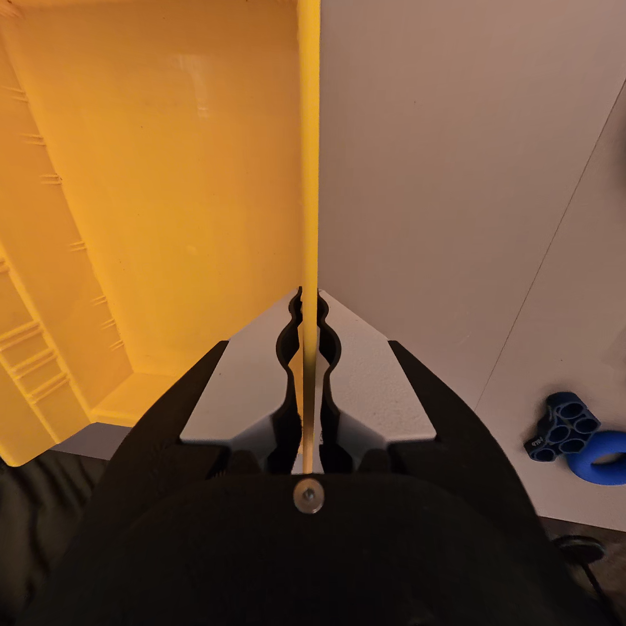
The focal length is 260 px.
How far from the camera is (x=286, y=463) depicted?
22.2cm

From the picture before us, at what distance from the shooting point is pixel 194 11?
138mm

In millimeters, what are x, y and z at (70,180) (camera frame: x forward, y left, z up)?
(187, 173, 95)

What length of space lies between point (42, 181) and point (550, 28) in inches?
11.89

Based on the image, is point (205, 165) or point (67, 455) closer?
point (205, 165)

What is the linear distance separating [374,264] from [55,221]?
0.757 ft

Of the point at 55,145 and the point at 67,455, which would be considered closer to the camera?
the point at 55,145

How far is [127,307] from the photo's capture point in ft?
0.76

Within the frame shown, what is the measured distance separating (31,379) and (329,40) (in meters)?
0.29

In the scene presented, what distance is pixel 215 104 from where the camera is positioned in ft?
0.51

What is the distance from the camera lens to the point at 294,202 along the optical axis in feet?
0.57

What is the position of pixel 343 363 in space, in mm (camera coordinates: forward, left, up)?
(84, -10, -16)

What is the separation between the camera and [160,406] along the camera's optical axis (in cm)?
7.1

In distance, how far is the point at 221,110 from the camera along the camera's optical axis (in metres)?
0.16

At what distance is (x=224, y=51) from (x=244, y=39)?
0.041ft

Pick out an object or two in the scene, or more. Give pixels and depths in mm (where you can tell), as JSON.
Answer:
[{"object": "blue honeycomb block", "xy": [562, 430], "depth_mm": 256}, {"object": "blue ring", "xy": [606, 457]}, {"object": "table", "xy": [457, 203], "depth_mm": 161}]

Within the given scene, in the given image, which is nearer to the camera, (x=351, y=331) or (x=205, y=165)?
(x=351, y=331)

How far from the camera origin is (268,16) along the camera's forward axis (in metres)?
0.14
